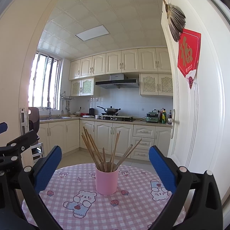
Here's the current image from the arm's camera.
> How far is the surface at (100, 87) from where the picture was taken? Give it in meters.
It's roughly 2.731m from the lens.
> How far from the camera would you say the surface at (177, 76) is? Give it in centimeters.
About 73.4cm from the camera.
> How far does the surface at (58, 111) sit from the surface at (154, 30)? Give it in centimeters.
Best guess: 265.4cm.
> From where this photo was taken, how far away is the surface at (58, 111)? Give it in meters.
2.387m.
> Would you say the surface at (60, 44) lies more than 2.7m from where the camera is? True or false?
False
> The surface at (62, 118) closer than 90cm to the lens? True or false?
False
